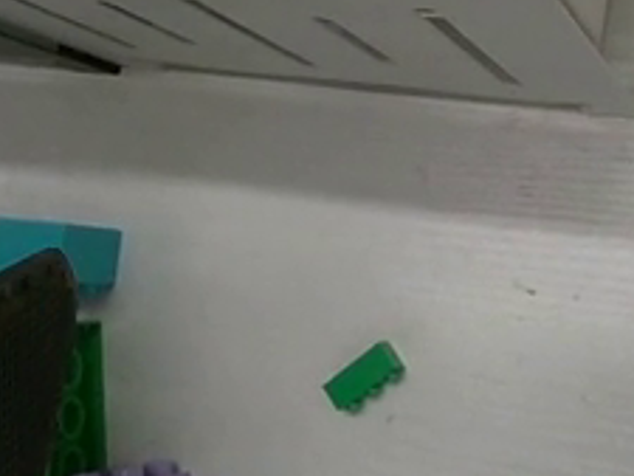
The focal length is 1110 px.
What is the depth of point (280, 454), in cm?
35.3
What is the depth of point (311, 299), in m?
0.36
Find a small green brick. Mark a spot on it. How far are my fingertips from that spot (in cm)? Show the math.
Where the fingertips would meet: pixel (376, 280), depth ≈ 14.9 cm
Small green brick: pixel (376, 367), depth ≈ 33.9 cm
Forward = object depth − fingertip depth = 33.9 − 14.9 = 19.0 cm
Right of the fingertips ≈ -0.8 cm
Down from the fingertips ≈ 4.8 cm
Distance = √(forward² + right² + down²) = √(19.0² + (-0.8)² + 4.8²) = 19.6 cm
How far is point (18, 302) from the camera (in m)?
0.13
